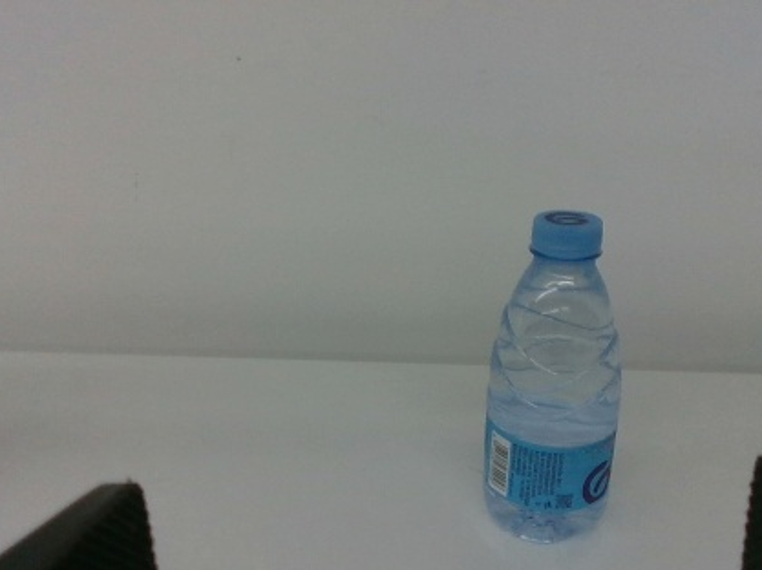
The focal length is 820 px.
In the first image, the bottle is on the right.
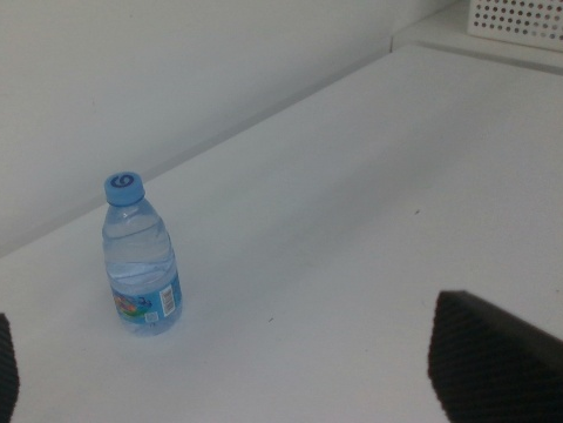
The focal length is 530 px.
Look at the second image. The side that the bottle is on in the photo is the left.
